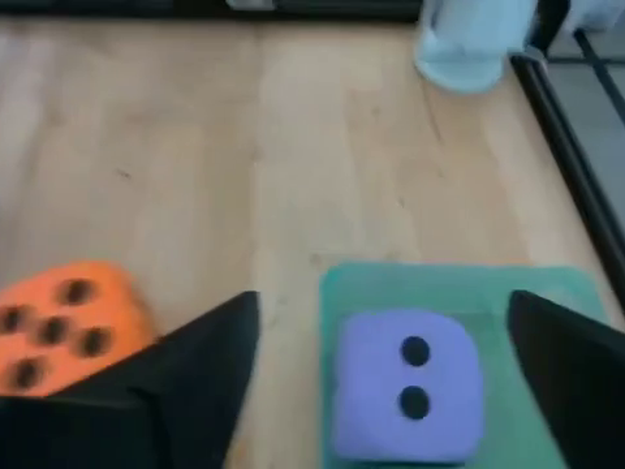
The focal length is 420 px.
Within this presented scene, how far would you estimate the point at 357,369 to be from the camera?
22.3 centimetres

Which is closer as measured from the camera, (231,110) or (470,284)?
(470,284)

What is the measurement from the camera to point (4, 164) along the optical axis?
1.235 ft

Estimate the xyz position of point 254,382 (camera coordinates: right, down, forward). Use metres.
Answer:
(-0.039, 0.102, 0.293)

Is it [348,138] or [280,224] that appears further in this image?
[348,138]

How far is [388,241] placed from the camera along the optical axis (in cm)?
35.1

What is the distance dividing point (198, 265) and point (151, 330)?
0.090 meters

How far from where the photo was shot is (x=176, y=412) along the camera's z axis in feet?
0.218

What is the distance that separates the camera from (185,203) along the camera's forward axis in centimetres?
36.3

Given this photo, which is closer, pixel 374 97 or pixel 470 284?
pixel 470 284

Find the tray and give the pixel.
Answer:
(548, 293)

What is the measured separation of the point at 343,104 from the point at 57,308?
0.307 metres

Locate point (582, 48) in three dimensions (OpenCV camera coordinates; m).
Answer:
(1.218, -0.837, 1.811)

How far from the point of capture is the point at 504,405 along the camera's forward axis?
28.6 cm

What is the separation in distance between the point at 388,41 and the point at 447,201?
0.223 metres

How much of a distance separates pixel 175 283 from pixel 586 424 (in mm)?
297

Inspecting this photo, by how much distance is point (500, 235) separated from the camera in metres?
0.358

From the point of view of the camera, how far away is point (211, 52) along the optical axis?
45.8cm

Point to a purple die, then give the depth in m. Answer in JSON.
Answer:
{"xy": [404, 382], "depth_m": 0.219}
